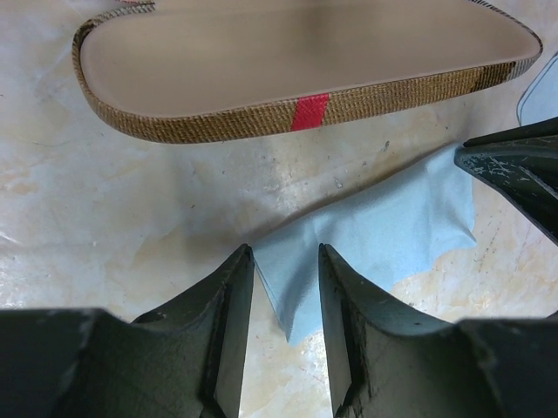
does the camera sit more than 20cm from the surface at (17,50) no
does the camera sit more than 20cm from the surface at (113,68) no
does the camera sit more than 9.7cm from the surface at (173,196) yes
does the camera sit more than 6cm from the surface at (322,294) yes
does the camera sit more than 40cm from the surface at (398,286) no
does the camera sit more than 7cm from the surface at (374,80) yes
